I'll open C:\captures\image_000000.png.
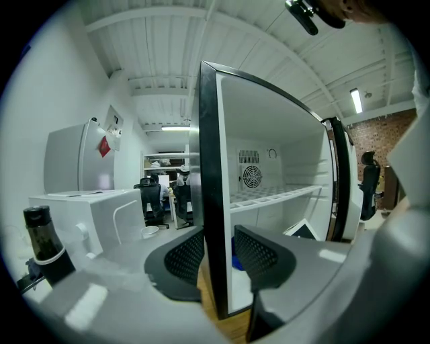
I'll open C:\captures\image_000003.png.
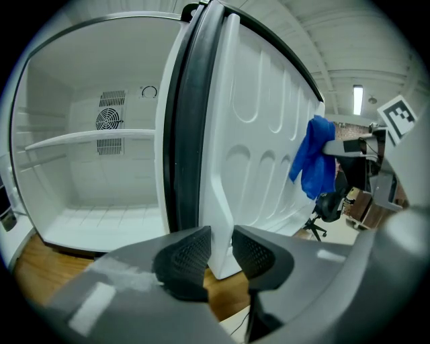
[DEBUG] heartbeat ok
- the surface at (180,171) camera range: 95 millimeters
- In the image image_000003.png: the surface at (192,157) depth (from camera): 95 millimeters
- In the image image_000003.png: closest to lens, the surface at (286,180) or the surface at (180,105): The surface at (180,105)
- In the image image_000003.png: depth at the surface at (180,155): 90 millimeters
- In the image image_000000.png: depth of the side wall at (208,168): 104 millimeters
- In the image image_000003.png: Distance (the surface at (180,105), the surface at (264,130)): 114 millimeters
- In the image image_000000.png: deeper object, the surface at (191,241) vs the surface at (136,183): The surface at (136,183)
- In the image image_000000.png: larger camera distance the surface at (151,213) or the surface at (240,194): The surface at (151,213)
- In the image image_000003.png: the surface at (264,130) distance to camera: 133 millimeters
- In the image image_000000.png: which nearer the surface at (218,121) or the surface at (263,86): The surface at (218,121)
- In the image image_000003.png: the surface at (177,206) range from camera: 107 millimeters
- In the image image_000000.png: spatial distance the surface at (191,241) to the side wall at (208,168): 70 millimeters
